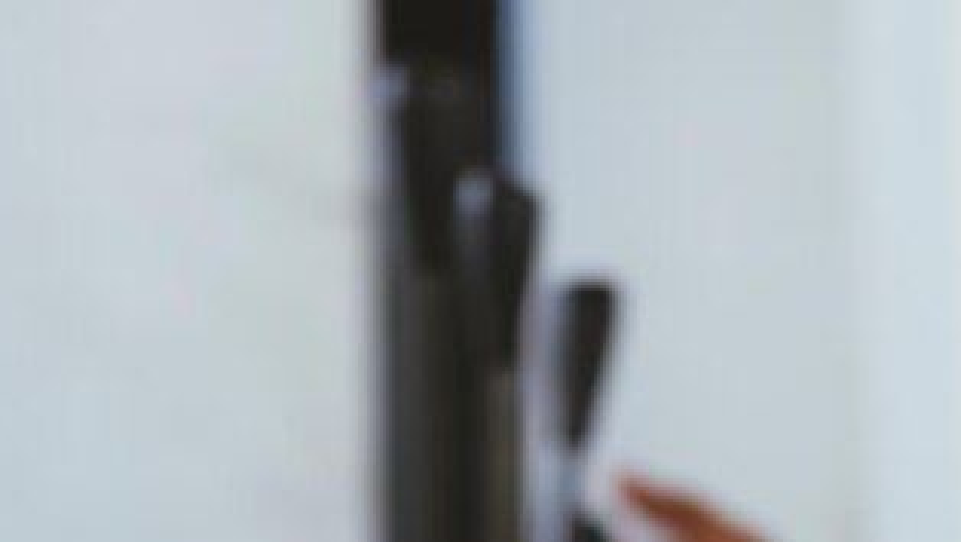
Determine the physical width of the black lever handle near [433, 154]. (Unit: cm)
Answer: about 4 cm
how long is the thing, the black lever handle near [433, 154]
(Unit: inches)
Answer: about 3 in
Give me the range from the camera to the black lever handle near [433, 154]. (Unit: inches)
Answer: about 45 in
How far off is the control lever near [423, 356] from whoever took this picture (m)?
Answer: about 1.23 m
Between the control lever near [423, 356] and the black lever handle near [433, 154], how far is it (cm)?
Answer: about 11 cm
